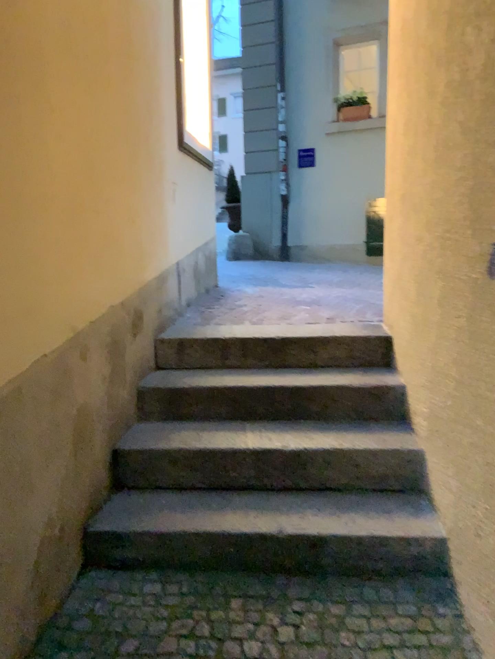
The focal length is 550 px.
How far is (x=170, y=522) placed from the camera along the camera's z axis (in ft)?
6.76

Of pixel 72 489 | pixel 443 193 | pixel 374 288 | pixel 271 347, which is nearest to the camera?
pixel 72 489

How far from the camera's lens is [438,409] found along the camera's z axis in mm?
2037

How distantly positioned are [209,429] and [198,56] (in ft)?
7.78

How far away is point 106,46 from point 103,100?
0.71 ft

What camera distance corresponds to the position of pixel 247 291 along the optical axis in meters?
4.29

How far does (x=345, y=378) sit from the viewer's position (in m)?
2.64

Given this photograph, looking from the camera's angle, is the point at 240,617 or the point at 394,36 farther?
the point at 394,36

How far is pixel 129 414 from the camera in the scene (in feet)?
8.14

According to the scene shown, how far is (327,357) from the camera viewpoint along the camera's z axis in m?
2.83

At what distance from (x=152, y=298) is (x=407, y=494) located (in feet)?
4.97

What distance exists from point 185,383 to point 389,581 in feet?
4.04

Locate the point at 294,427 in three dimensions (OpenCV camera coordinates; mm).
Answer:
(206, 457, 2383)

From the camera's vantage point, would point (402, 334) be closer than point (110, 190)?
No

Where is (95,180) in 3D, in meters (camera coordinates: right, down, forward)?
(-0.57, -0.53, 2.05)

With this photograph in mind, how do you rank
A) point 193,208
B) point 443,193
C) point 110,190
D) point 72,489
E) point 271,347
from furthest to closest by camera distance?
point 193,208 → point 271,347 → point 110,190 → point 443,193 → point 72,489

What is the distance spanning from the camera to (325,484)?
7.28 feet

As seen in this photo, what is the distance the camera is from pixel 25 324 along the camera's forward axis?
1577 mm

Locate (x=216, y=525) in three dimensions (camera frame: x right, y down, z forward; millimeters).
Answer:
(-110, 751, 2029)

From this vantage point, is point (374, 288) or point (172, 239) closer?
point (172, 239)

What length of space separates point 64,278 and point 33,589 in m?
0.95

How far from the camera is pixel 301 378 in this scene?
263 cm

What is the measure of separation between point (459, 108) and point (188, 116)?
204 centimetres
